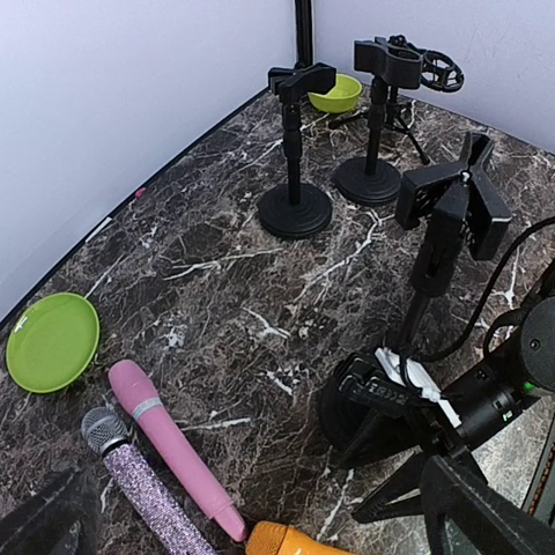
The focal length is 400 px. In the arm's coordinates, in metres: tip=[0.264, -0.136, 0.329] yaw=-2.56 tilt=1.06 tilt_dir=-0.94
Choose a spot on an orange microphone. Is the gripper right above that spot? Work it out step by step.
Orange microphone: at (271, 538)
Going straight down, the gripper lands at: (286, 523)
Offset right in the image ≈ -0.014 m
Offset up in the image ≈ -0.016 m
Image right, in the arm's axes = (cos(yaw), sin(yaw)) = (cos(-2.56), sin(-2.56)) = (-0.836, -0.549)
Image up, in the arm's axes = (-sin(yaw), cos(yaw)) = (0.549, -0.836)
Move = offset right × image right + offset up × image up = -0.014 × (-0.836, -0.549) + (-0.016) × (0.549, -0.836) = (0.003, 0.021) m
Target = tip + move = (0.264, -0.136) + (0.003, 0.021) = (0.267, -0.115) m
Distance to move = √(0.003² + 0.021²) = 0.021 m
Lined up (within 0.02 m)? 0.021 ≥ 0.02, so no
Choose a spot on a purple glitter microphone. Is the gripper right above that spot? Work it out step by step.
Purple glitter microphone: at (104, 430)
Going straight down, the gripper lands at: (286, 523)
Offset right in the image ≈ -0.186 m
Offset up in the image ≈ 0.087 m
Image right, in the arm's axes = (cos(yaw), sin(yaw)) = (cos(-2.56), sin(-2.56)) = (-0.836, -0.549)
Image up, in the arm's axes = (-sin(yaw), cos(yaw)) = (0.549, -0.836)
Move = offset right × image right + offset up × image up = -0.186 × (-0.836, -0.549) + 0.087 × (0.549, -0.836) = (0.203, 0.029) m
Target = tip + move = (0.264, -0.136) + (0.203, 0.029) = (0.467, -0.107) m
Distance to move = √(0.203² + 0.029²) = 0.205 m
Lined up (within 0.02 m)? 0.205 ≥ 0.02, so no
